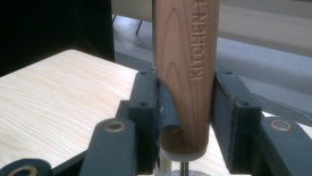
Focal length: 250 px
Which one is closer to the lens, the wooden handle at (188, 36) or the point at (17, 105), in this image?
Between the wooden handle at (188, 36) and the point at (17, 105), the one more in the foreground is the wooden handle at (188, 36).
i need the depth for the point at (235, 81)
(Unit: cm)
The camera is separated from the point at (235, 81) by 8.9 cm.
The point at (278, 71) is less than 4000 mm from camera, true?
Yep
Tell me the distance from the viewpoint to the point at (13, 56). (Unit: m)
The z-distance from the camera to the point at (13, 56) is 1.264 m.
